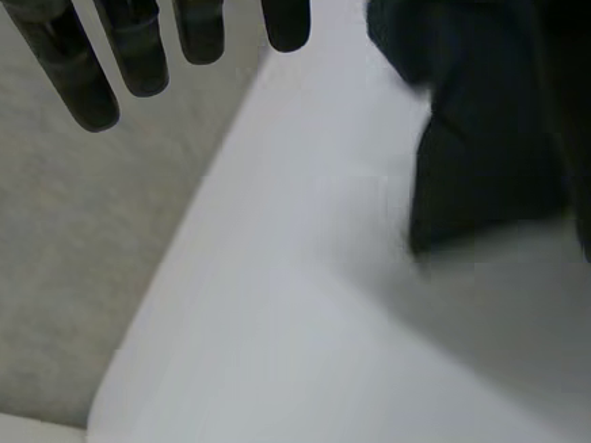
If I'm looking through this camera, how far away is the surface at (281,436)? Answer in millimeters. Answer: 316 millimeters.
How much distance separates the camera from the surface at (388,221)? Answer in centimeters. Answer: 31.5 centimeters.
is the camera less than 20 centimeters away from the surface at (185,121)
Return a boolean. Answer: False
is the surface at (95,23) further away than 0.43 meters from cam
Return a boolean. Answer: True
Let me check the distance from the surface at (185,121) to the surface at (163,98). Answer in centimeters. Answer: 3.4 centimeters.
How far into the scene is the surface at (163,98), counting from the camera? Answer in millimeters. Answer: 594 millimeters.
